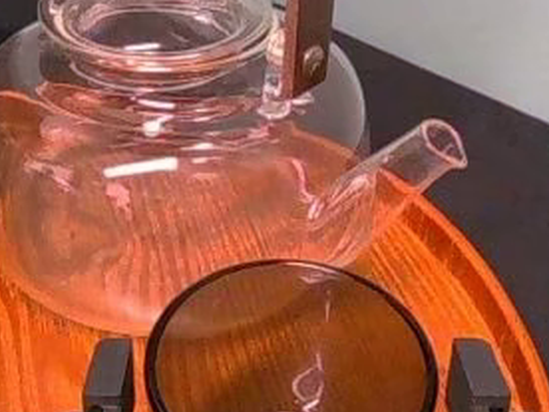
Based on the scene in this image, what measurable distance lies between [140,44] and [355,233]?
8.8 cm

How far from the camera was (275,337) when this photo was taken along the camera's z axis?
0.202 metres

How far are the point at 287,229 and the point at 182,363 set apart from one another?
6.5cm

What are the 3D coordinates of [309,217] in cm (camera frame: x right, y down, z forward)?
(1.1, 0.3, 24.0)

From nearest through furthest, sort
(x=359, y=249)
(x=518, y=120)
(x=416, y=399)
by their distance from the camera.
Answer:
1. (x=416, y=399)
2. (x=359, y=249)
3. (x=518, y=120)

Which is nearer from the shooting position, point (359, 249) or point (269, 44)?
point (269, 44)

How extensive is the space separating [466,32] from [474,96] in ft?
0.118

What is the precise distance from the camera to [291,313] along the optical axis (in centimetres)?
19.9

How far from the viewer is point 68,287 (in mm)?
251

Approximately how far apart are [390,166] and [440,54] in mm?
239

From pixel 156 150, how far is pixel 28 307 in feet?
0.274

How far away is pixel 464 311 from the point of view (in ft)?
0.916

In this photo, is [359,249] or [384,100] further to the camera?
[384,100]

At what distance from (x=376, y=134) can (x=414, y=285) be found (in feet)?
0.381

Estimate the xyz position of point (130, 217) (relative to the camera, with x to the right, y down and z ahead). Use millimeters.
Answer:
(-43, 3, 235)

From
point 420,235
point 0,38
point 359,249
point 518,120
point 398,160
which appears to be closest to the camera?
point 398,160

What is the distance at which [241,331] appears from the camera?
7.79 inches

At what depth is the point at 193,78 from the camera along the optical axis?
232 millimetres

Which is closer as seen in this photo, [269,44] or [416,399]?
[416,399]

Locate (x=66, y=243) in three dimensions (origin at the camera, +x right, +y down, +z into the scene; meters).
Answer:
(-0.064, 0.011, 0.244)

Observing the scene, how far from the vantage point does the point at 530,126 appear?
1.301ft

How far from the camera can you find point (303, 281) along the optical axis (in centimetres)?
19.6

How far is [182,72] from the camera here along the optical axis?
9.05 inches
